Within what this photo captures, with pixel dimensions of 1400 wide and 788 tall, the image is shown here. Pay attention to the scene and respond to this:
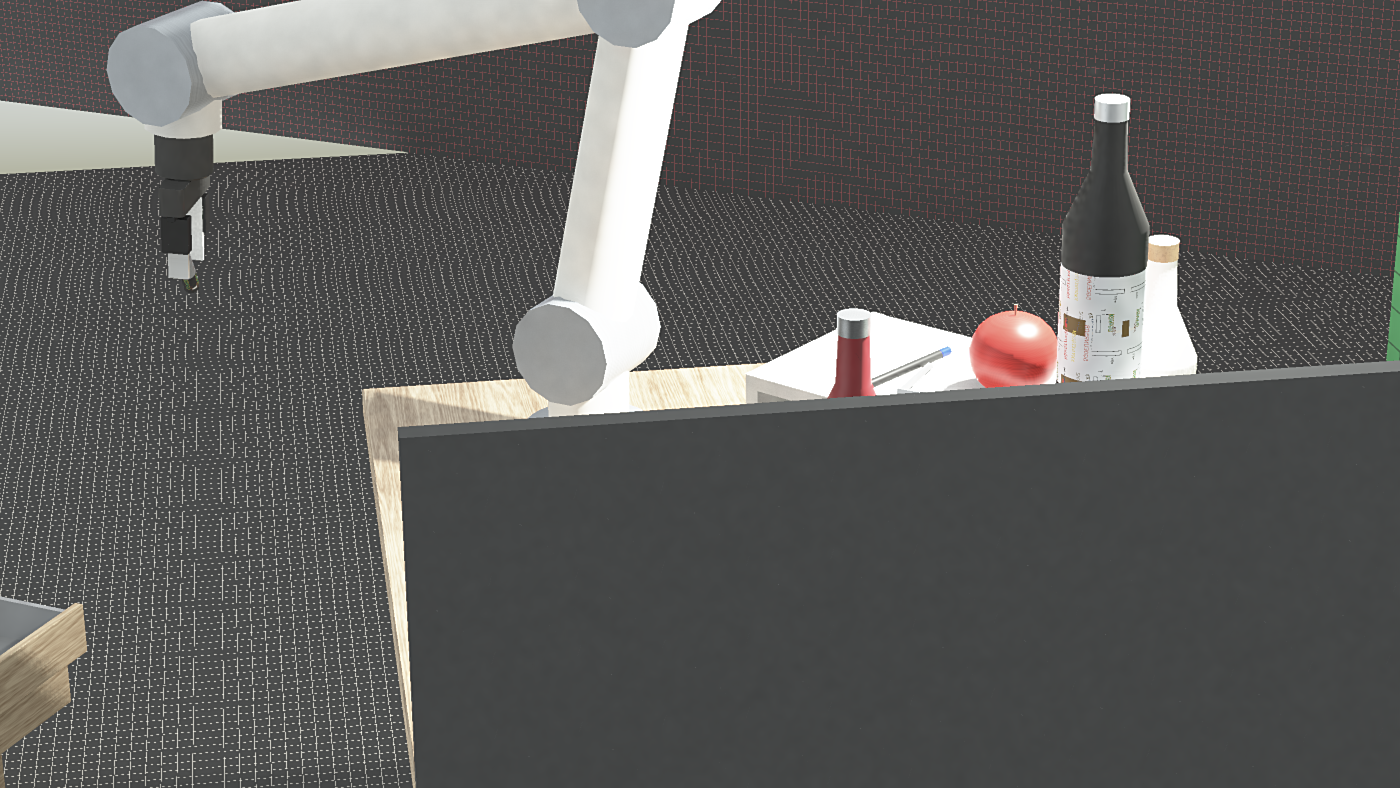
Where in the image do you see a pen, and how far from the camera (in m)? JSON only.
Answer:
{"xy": [911, 366], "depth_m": 2.681}

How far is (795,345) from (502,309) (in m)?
0.65

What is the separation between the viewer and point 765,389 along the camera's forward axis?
2.67m

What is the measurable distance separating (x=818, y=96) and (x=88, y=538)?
7.527 ft

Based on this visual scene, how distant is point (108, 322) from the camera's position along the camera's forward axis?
234.67 inches

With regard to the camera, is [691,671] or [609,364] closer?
[691,671]

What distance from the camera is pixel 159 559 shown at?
4.88 metres

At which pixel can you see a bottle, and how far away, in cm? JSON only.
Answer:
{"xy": [1104, 261], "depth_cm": 247.8}

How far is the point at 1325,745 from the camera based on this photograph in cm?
212.8

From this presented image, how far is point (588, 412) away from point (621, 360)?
0.07 meters

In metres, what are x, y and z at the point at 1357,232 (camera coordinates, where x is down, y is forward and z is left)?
(-0.351, 6.169, -1.428)

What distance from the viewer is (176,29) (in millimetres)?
2951

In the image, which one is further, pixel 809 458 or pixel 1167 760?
pixel 1167 760

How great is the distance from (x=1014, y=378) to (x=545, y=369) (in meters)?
0.52

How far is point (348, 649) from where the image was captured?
4.56 m

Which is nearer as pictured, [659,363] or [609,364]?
[609,364]

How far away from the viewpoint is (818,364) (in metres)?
2.71

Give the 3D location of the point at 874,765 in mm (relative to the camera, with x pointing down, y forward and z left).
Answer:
(271, 2072, -127)

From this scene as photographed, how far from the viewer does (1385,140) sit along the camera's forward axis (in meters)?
6.07
